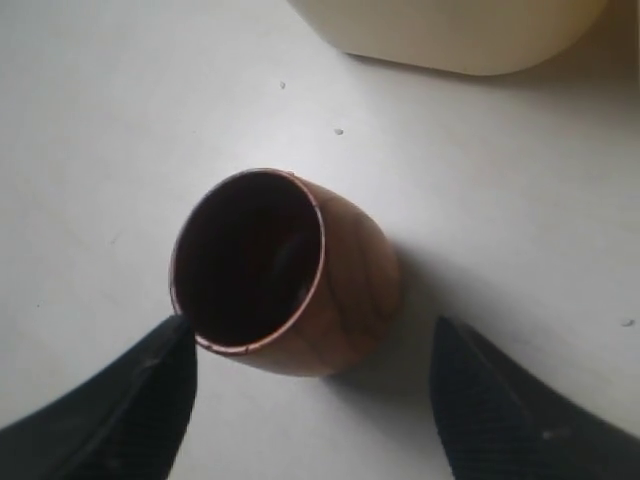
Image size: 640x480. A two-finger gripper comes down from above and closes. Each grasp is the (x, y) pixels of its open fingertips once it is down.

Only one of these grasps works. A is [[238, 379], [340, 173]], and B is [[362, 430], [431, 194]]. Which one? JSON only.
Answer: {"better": "A", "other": "slips"}

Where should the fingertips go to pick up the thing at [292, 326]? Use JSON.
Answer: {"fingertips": [[245, 385], [333, 174]]}

